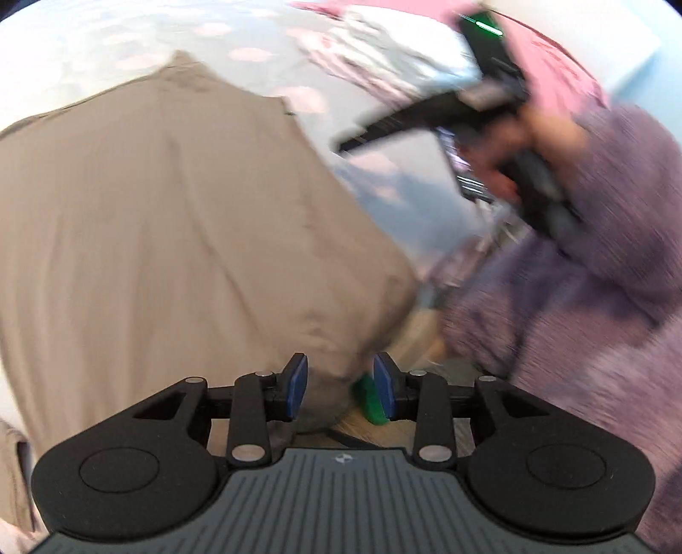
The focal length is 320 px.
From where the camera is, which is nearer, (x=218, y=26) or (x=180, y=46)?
(x=180, y=46)

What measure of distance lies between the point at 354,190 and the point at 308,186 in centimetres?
5.0

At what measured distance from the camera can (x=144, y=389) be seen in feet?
0.58

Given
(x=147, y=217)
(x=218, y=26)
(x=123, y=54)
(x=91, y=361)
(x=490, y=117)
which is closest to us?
(x=91, y=361)

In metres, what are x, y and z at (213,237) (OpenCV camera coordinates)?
(-0.105, -0.038, 0.242)

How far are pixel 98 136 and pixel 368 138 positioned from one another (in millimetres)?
288

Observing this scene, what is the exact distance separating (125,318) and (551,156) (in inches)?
13.02

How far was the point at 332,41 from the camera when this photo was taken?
407mm

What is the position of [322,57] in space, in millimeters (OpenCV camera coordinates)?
(-33, -360, 412)

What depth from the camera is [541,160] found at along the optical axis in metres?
0.19

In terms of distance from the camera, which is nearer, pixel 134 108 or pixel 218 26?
pixel 134 108

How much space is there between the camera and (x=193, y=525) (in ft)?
0.12

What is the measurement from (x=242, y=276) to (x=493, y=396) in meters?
0.20

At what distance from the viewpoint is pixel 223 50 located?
0.38 m

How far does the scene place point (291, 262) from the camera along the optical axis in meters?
0.26

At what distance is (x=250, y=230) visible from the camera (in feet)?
0.84

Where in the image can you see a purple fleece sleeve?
(600,273)

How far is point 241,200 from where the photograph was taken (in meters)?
0.27
